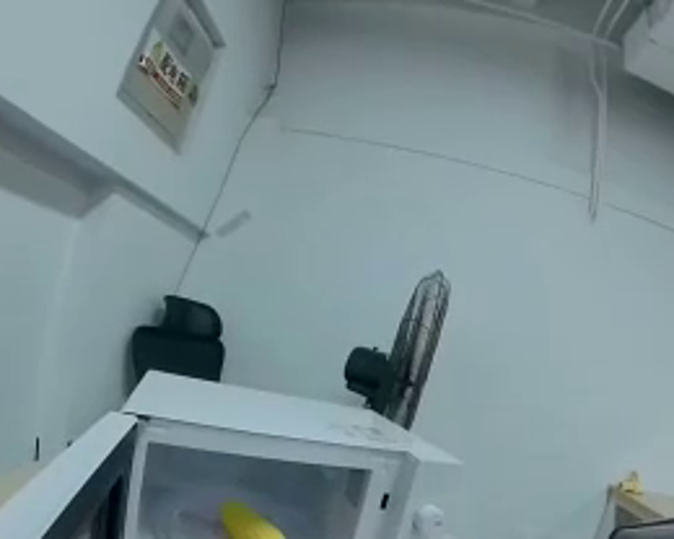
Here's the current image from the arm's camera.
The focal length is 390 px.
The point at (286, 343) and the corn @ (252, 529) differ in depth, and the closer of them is the corn @ (252, 529).
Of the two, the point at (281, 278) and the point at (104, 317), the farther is the point at (281, 278).
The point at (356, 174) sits 192 centimeters from the camera.
